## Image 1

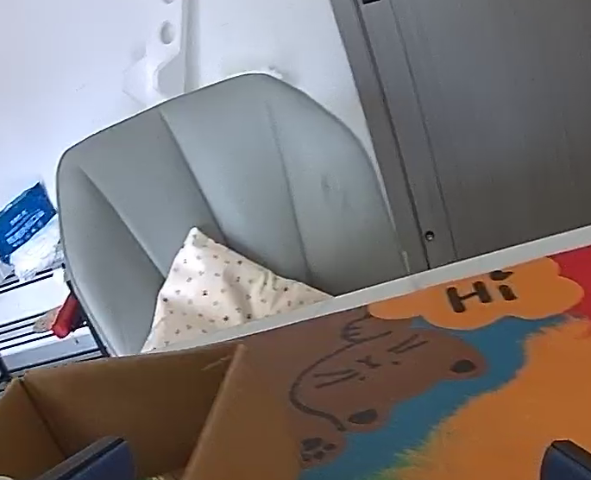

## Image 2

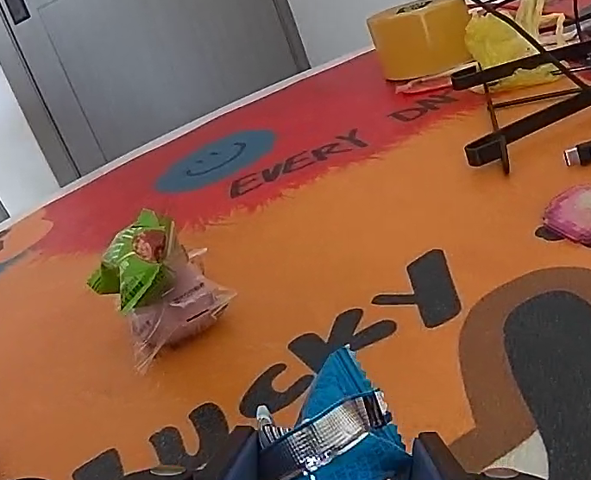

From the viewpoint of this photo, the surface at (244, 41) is 6 feet away.
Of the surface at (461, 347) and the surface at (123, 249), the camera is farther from the surface at (123, 249).
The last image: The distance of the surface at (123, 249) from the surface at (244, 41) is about 6 feet.
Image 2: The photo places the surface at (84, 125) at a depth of 6 feet.
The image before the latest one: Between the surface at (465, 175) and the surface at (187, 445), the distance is 6 feet.
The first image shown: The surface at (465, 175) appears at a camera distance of 6 feet.
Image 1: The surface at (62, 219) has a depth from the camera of 3 feet.
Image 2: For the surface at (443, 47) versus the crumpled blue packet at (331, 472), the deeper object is the surface at (443, 47).
